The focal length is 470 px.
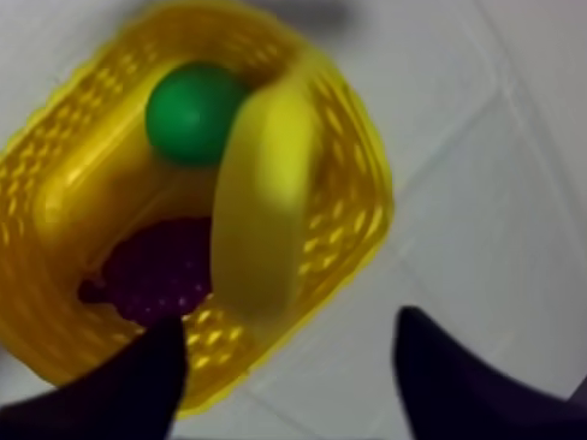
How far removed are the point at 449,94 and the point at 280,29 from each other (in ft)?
0.662

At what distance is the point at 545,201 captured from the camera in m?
0.413

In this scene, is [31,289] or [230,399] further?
[230,399]

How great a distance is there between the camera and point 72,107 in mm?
198

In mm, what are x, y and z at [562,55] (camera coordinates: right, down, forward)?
(213, -131, 311)

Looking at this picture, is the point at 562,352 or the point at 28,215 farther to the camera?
the point at 562,352

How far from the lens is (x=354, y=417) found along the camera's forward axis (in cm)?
41.6

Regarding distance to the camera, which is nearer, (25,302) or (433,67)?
(25,302)

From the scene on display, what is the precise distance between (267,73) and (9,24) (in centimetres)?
17.6

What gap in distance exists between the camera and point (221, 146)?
254 millimetres

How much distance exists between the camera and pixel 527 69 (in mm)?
350

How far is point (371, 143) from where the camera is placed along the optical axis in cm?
23.2

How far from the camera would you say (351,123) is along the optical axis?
236 millimetres

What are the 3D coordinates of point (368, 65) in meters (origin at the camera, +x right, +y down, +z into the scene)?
(0.054, -0.112, 0.324)

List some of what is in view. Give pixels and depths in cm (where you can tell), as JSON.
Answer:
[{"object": "banana", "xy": [264, 196]}, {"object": "round green fruit", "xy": [194, 111], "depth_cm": 24.3}, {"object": "yellow basket", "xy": [5, 220], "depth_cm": 22.5}]

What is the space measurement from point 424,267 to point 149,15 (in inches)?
11.86

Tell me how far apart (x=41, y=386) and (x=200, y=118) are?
24.9 cm

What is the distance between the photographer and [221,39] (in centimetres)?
22.7
